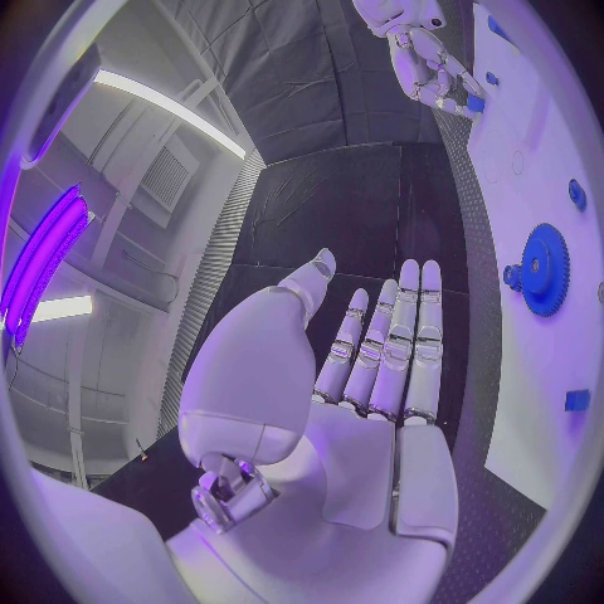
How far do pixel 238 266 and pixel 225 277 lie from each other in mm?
121

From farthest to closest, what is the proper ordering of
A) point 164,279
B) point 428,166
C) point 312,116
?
point 164,279 → point 312,116 → point 428,166

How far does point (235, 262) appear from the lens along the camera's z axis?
1.066m

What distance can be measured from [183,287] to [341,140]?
1.665 m

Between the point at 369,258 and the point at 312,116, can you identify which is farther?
the point at 312,116

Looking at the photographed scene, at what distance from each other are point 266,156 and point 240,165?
0.861m

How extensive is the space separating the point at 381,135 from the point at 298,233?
0.762 metres

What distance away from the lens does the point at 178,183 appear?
144.0 centimetres

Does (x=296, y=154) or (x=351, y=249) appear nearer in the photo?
(x=351, y=249)

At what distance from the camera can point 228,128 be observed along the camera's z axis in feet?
6.090

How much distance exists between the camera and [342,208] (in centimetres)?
80.3

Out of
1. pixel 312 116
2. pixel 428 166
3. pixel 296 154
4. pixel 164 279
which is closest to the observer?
pixel 428 166

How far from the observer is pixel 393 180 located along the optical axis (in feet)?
2.359

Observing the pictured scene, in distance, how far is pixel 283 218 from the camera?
0.972 meters

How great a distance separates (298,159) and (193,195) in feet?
4.482

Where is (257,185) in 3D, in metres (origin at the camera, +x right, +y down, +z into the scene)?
(-0.384, -0.770, 1.231)

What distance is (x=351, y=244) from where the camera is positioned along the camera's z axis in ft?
2.395

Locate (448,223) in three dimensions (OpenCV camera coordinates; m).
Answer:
(0.628, -0.279, 0.548)

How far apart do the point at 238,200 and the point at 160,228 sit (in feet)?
3.149

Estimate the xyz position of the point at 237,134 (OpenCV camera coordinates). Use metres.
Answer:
(-1.029, -2.080, 1.991)

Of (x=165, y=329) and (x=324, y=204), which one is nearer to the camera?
(x=324, y=204)

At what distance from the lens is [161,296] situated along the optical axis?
4.354ft

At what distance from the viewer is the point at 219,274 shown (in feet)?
3.907
